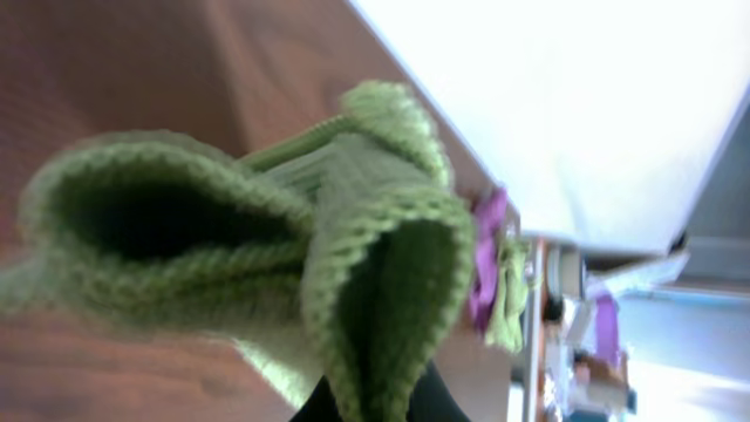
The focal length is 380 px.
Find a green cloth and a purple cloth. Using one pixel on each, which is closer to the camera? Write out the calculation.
Green cloth: at (290, 250), depth ~ 7.6 cm
Purple cloth: at (490, 209), depth ~ 66.0 cm
Comparison: 7.6 < 66.0
Closer to the camera: green cloth
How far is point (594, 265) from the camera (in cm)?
143.3
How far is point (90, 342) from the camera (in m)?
0.19
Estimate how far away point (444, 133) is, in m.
0.58
